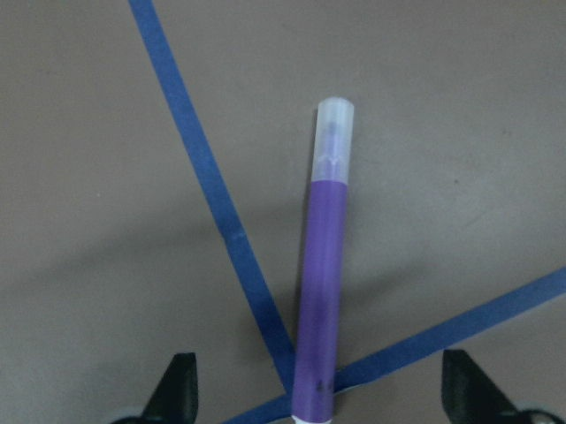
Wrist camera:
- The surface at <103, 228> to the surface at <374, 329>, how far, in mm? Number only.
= 122
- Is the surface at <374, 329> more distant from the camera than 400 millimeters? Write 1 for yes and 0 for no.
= 0
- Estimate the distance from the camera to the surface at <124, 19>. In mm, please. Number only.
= 188
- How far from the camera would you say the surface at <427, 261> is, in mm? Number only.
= 174
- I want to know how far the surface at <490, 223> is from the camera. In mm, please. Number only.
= 176
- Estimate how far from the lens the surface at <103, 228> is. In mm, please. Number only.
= 175
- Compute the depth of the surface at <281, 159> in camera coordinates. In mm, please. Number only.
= 179
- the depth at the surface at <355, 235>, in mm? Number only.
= 175
